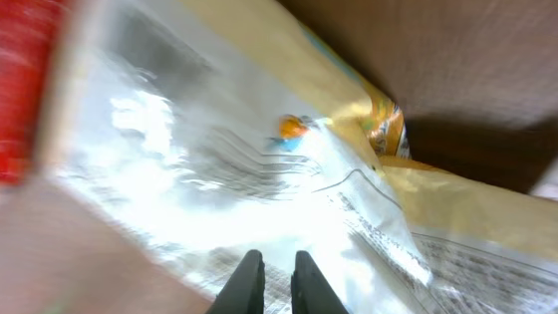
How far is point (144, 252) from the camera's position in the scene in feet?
0.647

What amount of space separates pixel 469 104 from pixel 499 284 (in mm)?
64

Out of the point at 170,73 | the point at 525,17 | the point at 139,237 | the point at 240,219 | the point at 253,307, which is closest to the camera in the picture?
the point at 253,307

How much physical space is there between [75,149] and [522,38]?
0.623ft

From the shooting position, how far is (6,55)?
12.0 centimetres

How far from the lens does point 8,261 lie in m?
0.247

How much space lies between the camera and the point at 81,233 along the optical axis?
0.675ft

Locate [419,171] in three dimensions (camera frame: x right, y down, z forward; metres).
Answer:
(0.050, 0.005, 0.114)

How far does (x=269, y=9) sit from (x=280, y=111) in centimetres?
3.5

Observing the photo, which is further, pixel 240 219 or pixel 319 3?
pixel 240 219

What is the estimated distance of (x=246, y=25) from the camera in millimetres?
109

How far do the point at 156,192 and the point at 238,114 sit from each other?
0.067m

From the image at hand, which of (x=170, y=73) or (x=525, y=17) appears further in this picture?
(x=170, y=73)

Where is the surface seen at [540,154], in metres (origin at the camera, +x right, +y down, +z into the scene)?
(0.093, -0.001, 0.115)

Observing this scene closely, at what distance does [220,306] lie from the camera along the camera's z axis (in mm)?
63

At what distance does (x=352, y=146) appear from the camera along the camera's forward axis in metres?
0.117

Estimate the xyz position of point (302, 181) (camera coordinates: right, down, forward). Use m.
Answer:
(0.009, 0.010, 0.131)

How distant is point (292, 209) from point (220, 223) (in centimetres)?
4.0

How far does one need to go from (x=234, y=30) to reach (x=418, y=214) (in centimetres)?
9.3

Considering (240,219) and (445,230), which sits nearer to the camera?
(445,230)

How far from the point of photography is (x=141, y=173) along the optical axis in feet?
0.516

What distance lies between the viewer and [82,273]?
231mm

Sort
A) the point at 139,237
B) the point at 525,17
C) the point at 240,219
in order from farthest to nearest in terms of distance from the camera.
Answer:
1. the point at 139,237
2. the point at 240,219
3. the point at 525,17
